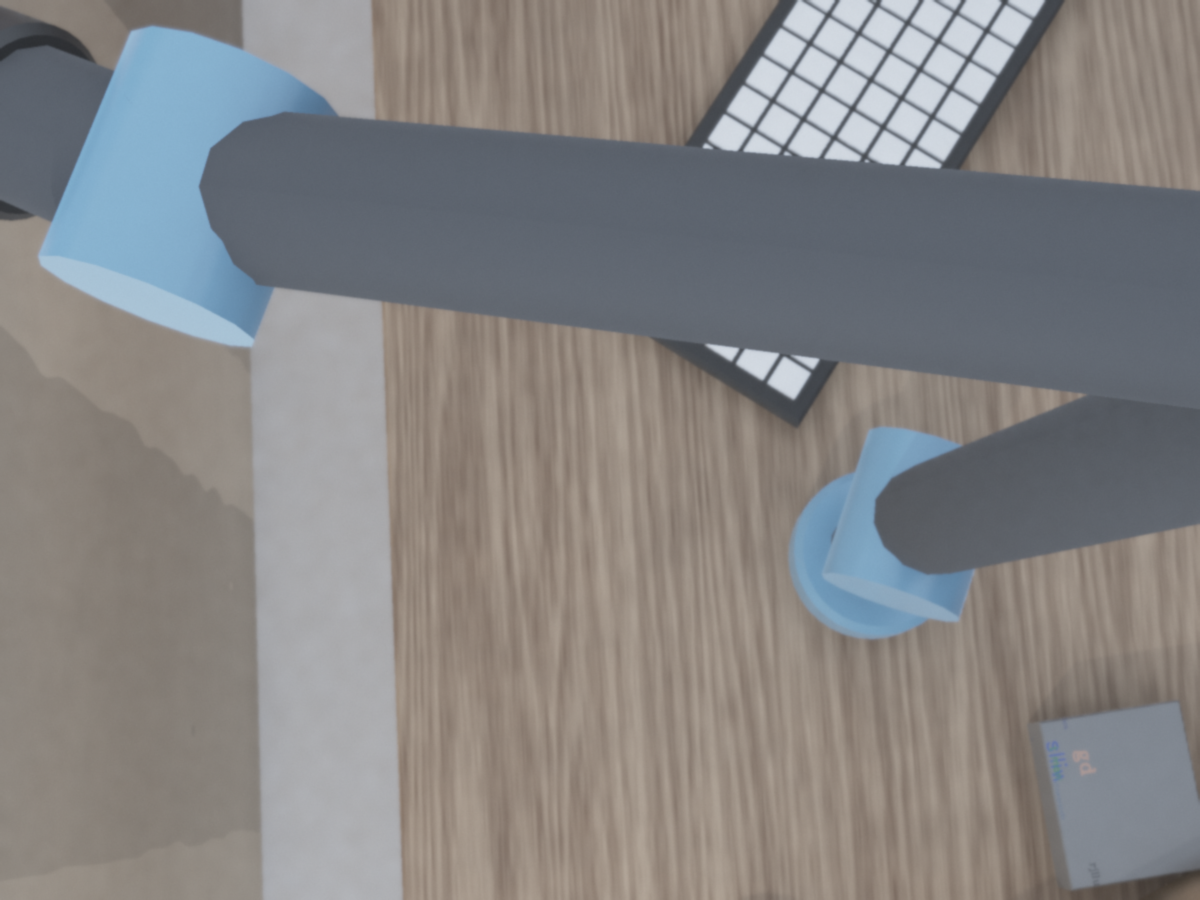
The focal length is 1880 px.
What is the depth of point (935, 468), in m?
0.744
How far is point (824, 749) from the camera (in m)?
0.959
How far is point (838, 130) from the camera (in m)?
0.999
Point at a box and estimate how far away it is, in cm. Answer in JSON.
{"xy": [1118, 795], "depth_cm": 92.8}
